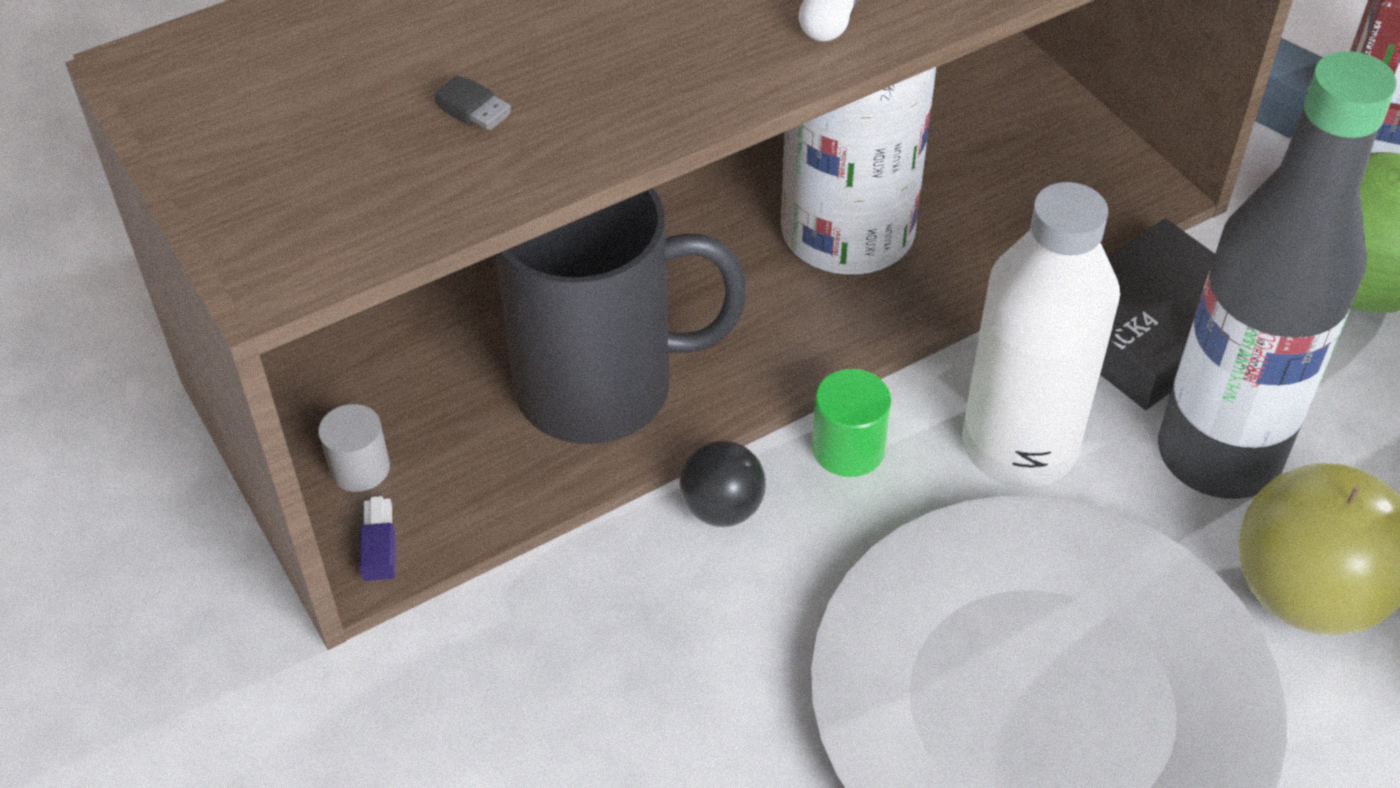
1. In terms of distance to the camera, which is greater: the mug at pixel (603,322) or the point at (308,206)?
the mug at pixel (603,322)
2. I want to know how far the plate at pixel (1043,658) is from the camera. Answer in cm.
77.5 cm
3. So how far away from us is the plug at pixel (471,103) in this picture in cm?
69.4 cm
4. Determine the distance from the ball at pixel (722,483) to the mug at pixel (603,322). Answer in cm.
9.0 cm
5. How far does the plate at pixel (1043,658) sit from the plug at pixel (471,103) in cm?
34.1 cm
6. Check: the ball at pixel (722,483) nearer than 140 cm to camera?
yes
